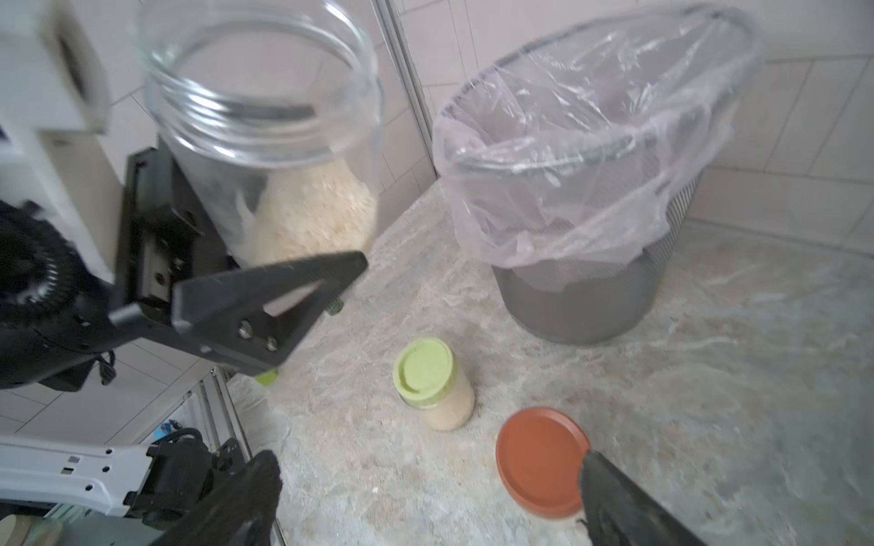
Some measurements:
<question>Which side of the fingers is the rust-red lid seen at <544, 444> on, and how far over in m?</question>
<answer>0.107 meters right to line up with the rust-red lid seen at <544, 444>.</answer>
<question>Estimate the distance from the fingertips to the pale green lid seen at <426, 365>. Use m.</question>
<answer>Looks like 0.286 meters.</answer>
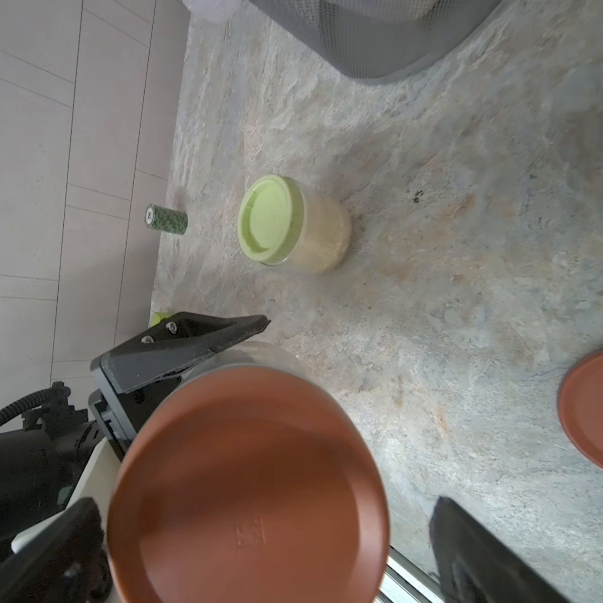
<question>Which side of the fingers is the fitted lid seen at <272, 206> on, and how far over in m?</question>
<answer>0.010 meters right to line up with the fitted lid seen at <272, 206>.</answer>
<question>Estimate the distance from the fingertips to the red lid seen at <212, 541>. Use m.</question>
<answer>Looks like 0.016 meters.</answer>
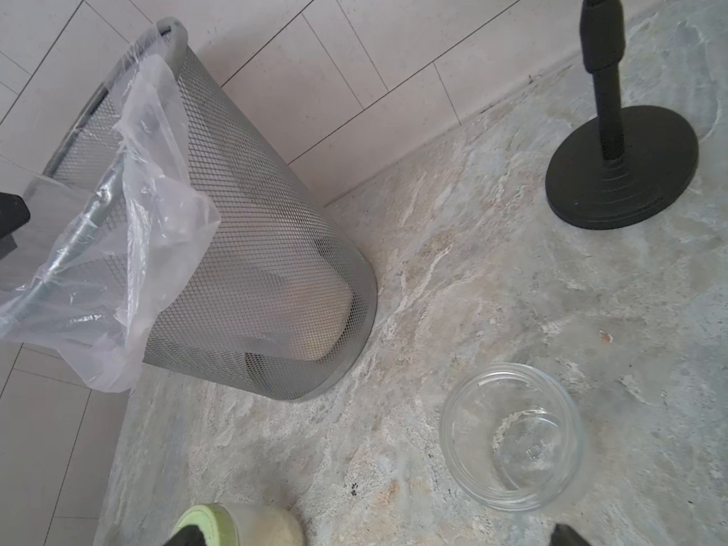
<question>Which side of the fingers is the grey bin seen at <265, 327> on, and how far over in m?</question>
<answer>0.104 meters left to line up with the grey bin seen at <265, 327>.</answer>
<question>Estimate the distance from the fingertips to the jar seen at <254, 536>. Use m.</question>
<answer>Looks like 0.289 meters.</answer>
